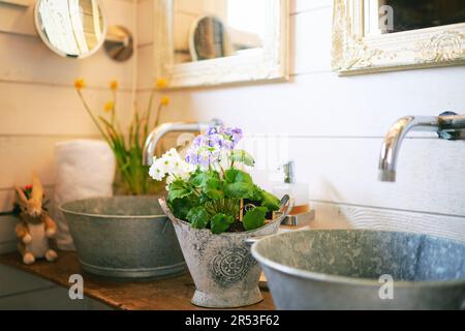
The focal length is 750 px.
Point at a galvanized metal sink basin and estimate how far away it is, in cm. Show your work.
Location: (124, 237)
Edge pixels: (60, 208), (185, 263)
Size in the image = sqrt((185 - 60)^2 + (263 - 208)^2) = 137 px
Actual size ≈ 29.5 cm
Distance = focal length * actual size / size in the image = 750 * 29.5 / 137 = 161.5 cm
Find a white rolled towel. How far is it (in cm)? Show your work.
Location: (81, 178)
Edge pixels: (58, 247), (93, 141)
Size in the image = sqrt((93 - 58)^2 + (247 - 141)^2) = 112 px
Actual size ≈ 28.3 cm
Distance = focal length * actual size / size in the image = 750 * 28.3 / 112 = 189.5 cm
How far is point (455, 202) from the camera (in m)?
1.516
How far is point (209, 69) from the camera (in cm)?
192.5
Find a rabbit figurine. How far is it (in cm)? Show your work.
Location: (34, 226)
Edge pixels: (34, 174), (38, 258)
Size in the image = sqrt((38 - 34)^2 + (258 - 174)^2) = 84 px
Actual size ≈ 20.3 cm
Distance = focal length * actual size / size in the image = 750 * 20.3 / 84 = 181.2 cm
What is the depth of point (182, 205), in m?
1.488
